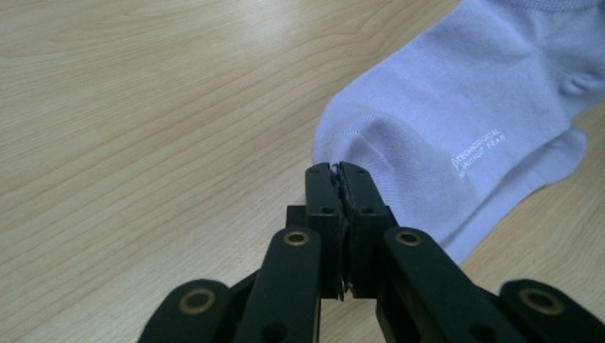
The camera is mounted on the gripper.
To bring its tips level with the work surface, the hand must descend 59 millimetres.
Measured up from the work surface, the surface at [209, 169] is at 0 millimetres.
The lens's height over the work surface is 163 millimetres.
